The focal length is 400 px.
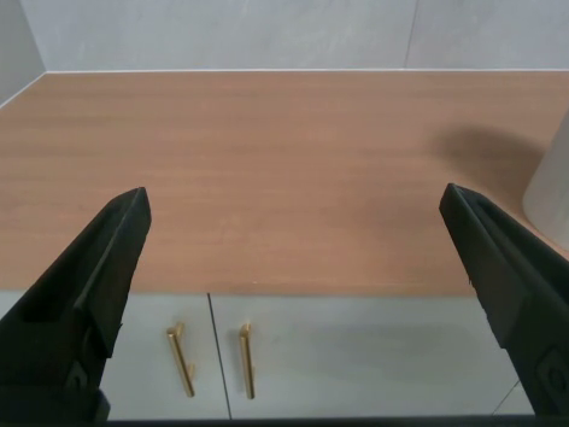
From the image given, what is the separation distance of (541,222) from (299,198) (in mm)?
285

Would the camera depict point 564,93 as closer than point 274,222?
No

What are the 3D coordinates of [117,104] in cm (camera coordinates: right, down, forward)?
(-32.0, -20.9, 73.5)

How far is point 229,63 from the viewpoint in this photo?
0.879 meters

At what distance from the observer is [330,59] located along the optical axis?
88.6 cm

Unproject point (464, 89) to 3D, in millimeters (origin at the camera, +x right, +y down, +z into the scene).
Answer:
(375, -257, 824)

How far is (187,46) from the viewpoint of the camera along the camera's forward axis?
850mm

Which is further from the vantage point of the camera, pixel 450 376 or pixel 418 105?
pixel 418 105

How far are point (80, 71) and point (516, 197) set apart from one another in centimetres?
90.4

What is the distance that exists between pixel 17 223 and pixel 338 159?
43.3cm

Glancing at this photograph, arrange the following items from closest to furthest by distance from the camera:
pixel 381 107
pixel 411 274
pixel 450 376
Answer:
pixel 411 274 → pixel 450 376 → pixel 381 107

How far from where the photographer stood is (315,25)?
837 mm

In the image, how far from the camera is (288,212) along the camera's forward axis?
48.3cm

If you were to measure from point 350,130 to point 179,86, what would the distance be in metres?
0.387

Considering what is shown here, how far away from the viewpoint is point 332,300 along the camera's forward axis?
1.412 feet

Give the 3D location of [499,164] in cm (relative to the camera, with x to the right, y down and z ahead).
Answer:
(32.0, -7.3, 59.0)

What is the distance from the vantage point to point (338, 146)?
24.50 inches

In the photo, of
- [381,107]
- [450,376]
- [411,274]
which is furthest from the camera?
[381,107]

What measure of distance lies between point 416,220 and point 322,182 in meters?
0.133

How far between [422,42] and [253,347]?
749 mm

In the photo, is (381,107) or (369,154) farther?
(381,107)

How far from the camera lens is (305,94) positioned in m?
0.796

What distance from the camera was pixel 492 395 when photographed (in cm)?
60.0
